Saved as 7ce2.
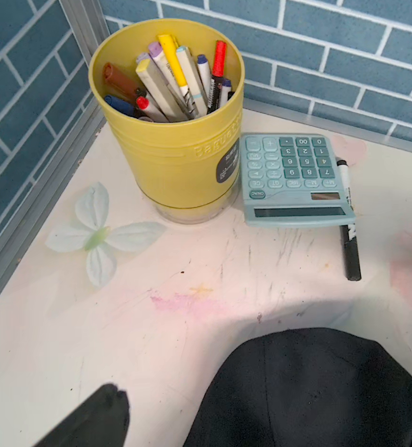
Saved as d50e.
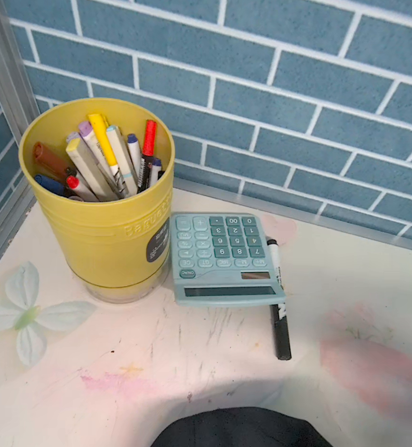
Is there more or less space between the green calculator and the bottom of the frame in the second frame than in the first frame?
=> Less.
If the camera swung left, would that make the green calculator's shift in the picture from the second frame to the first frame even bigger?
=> Yes.
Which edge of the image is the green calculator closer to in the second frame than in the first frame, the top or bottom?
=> Bottom.
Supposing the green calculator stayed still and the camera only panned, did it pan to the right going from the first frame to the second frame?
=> Yes.
